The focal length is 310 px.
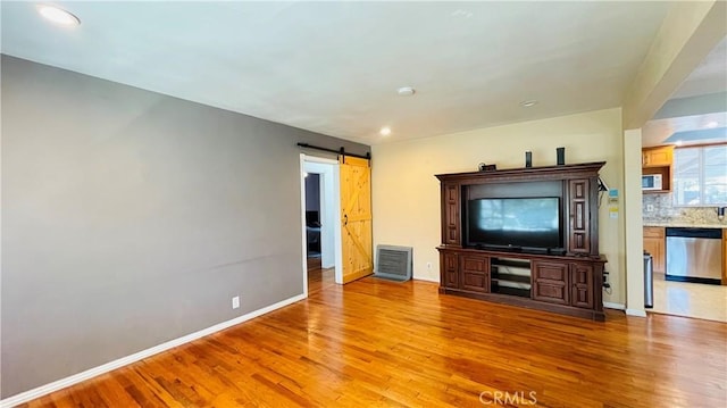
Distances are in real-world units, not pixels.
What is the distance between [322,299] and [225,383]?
2.13 m

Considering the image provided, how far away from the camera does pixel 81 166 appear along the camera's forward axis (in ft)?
8.47

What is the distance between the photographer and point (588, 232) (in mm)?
3787

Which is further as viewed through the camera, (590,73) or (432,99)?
(432,99)

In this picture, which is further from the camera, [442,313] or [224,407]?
[442,313]

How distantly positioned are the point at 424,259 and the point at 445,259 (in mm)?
845

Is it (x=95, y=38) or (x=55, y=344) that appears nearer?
(x=95, y=38)

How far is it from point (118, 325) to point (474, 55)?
376cm

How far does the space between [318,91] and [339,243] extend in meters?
2.89

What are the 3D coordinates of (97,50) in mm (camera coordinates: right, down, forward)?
(-1899, -1093, 2230)

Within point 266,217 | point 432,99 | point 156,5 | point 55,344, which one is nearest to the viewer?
point 156,5

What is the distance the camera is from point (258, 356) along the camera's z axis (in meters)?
2.90

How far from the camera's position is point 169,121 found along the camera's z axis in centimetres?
314

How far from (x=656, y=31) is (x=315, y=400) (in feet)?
11.2

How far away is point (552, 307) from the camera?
12.8ft

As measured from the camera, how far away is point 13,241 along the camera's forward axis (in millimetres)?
2268

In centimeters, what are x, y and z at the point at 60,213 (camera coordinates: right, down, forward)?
(-240, 7, 248)

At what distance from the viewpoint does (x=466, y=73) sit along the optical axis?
272cm

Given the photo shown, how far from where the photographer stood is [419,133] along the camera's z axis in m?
5.10

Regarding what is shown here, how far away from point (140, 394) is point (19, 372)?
86 centimetres

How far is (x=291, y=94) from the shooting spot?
320 cm

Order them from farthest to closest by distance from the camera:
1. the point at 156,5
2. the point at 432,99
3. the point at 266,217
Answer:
1. the point at 266,217
2. the point at 432,99
3. the point at 156,5

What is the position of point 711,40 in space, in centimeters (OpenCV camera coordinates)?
(177, -83, 159)
